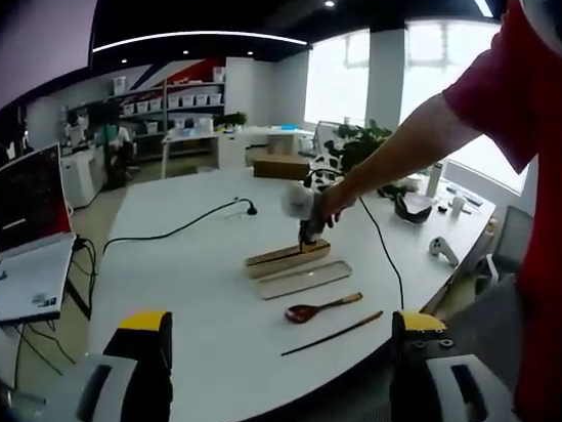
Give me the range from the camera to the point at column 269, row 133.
The range from the camera to the point at column 269, row 133 is 331.0 centimetres.
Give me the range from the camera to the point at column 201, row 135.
The range from the camera to the point at column 201, row 135 is 296.8 centimetres.
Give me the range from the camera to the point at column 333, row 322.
The range from the camera to the point at column 333, row 322 is 38.0 centimetres.
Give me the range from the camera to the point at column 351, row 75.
The range from the camera to the point at column 351, row 75 is 320.9 centimetres.
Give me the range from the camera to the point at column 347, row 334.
The range from the camera to the point at column 347, row 334 is 35.0 centimetres.
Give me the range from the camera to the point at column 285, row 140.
The range from the camera to the point at column 285, row 140 is 345.6 centimetres.
